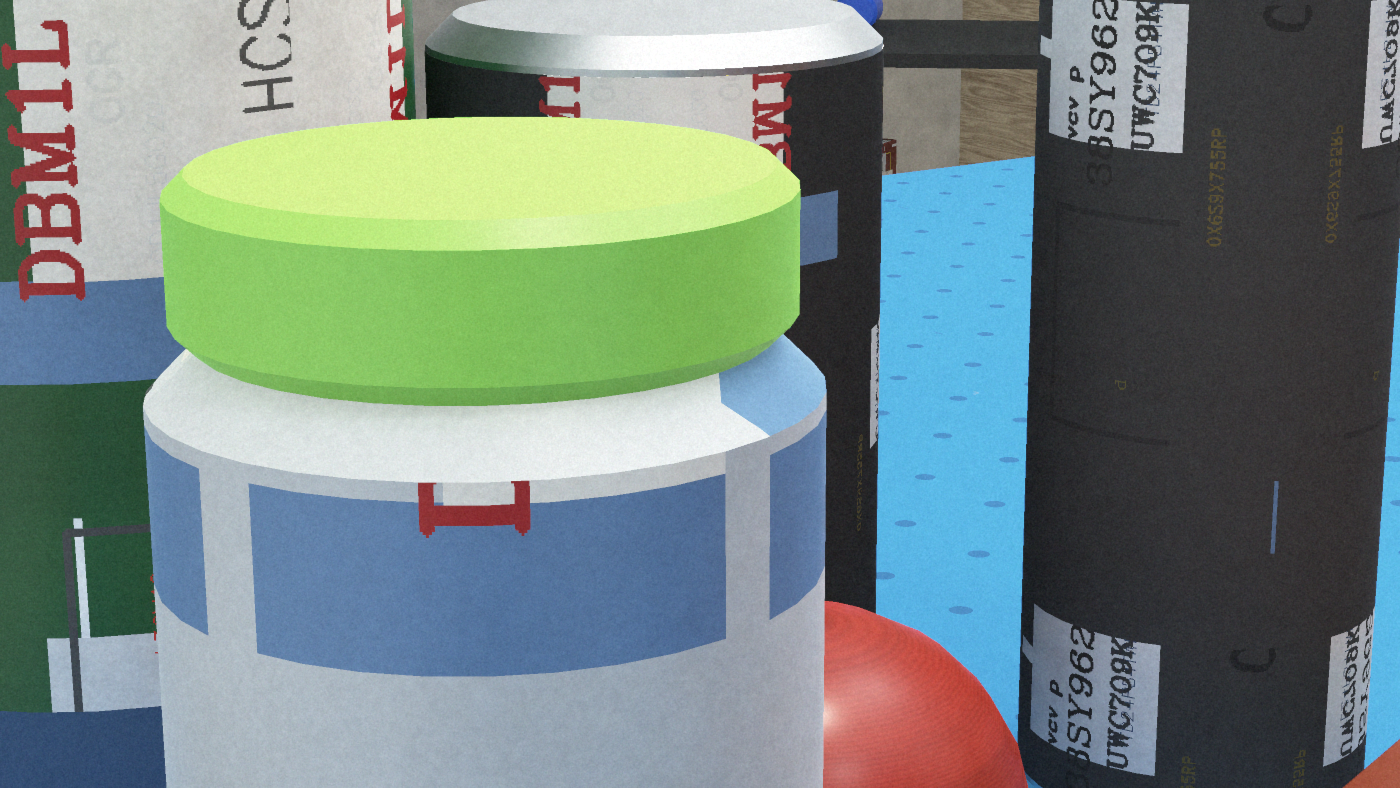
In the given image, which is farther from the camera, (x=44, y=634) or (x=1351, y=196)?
(x=1351, y=196)

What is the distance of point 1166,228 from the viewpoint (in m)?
0.36

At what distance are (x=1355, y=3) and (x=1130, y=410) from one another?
0.06m

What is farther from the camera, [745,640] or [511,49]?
[511,49]

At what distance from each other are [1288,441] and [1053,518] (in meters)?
0.04

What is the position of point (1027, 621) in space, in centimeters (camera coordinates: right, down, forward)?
(5.0, 3.5, 39.5)

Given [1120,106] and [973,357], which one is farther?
[973,357]

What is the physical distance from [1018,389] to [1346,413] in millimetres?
273

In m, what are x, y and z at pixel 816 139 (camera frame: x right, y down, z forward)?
(0.016, -0.035, 0.353)

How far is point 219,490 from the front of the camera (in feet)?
0.69

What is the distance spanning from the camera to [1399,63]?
36.1 cm

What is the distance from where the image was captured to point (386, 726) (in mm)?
208

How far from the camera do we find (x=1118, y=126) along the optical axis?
0.36 m

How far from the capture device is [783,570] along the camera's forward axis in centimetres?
22.0

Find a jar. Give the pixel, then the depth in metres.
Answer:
(487, 462), 0.203 metres

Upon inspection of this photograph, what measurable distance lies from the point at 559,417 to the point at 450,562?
14 mm

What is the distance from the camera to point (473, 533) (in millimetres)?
203

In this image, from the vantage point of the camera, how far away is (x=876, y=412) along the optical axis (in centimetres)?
38.1
